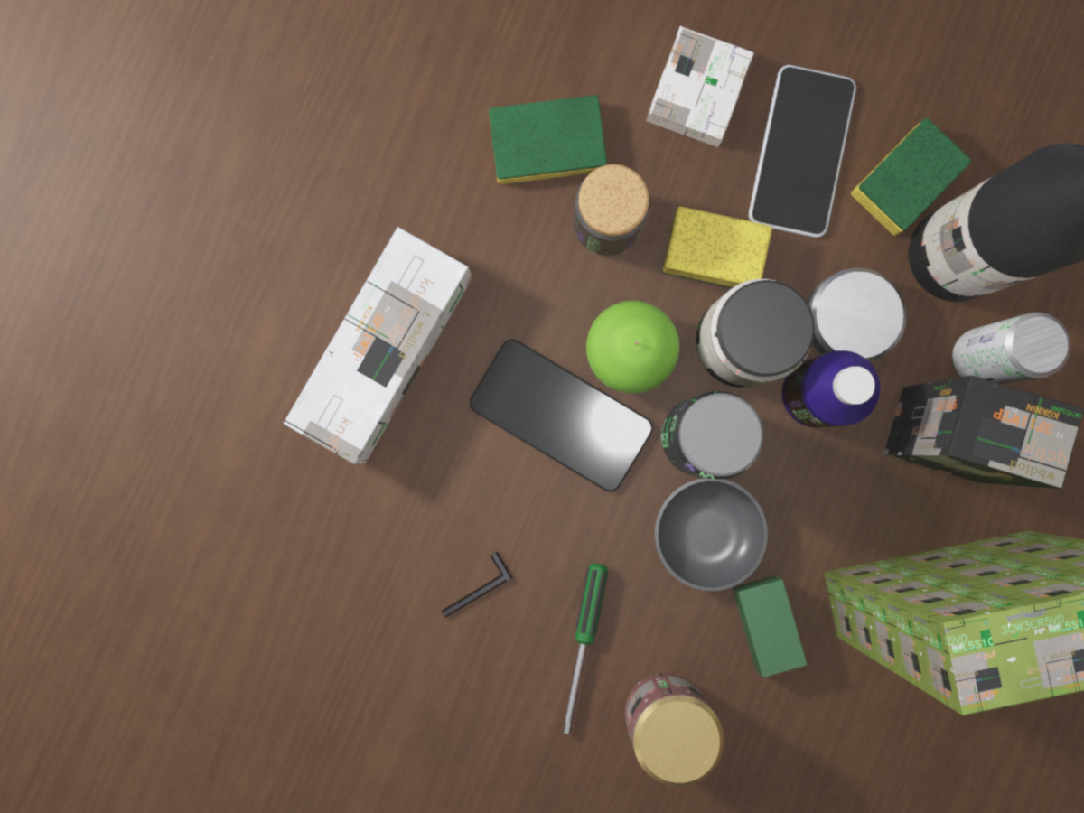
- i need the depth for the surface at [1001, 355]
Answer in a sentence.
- It's 39.2 in away.
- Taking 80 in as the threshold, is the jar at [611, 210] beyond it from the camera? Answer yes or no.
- no
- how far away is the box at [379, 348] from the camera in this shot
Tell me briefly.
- Around 41.1 in.
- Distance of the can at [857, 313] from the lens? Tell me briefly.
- Roughly 42.5 in.
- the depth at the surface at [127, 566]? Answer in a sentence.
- The camera is 43.5 in from the surface at [127, 566].
